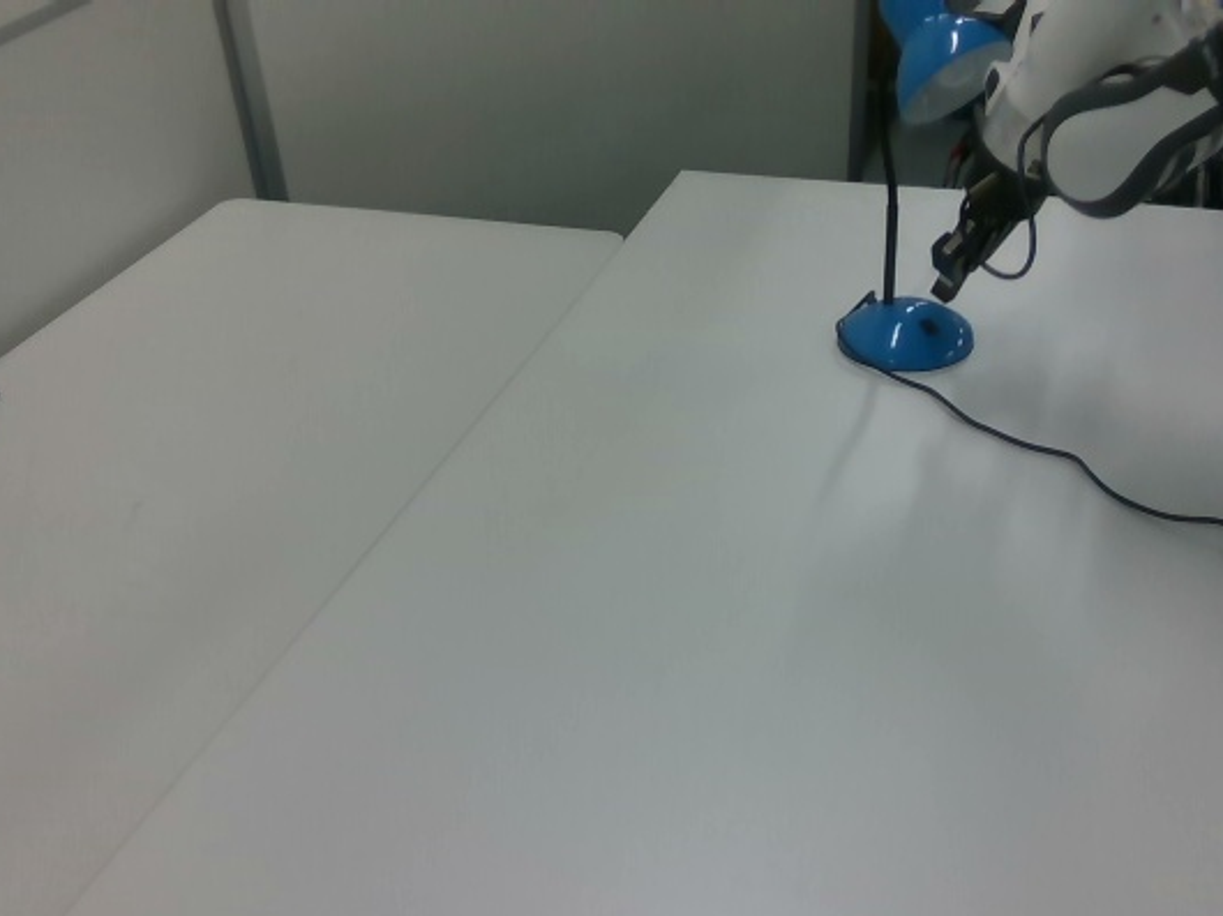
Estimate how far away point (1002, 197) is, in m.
1.241
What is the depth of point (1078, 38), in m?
1.110
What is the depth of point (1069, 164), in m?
1.069
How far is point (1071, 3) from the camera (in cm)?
110.5
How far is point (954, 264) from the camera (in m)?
1.286
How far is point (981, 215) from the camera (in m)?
1.263
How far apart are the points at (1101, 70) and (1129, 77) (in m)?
0.053
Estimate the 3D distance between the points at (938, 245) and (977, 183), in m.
0.064
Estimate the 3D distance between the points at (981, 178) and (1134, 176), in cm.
21.2
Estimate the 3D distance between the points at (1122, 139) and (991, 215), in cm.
22.4
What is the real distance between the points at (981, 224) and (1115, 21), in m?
0.220
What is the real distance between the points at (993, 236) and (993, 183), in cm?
6.3
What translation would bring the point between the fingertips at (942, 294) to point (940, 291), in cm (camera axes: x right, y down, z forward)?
-0.6, 0.1, -1.5
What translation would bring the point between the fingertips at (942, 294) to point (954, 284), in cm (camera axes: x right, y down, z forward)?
0.5, -0.5, -2.4
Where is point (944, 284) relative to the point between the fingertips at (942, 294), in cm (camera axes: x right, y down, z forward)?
-0.4, -0.4, -2.5
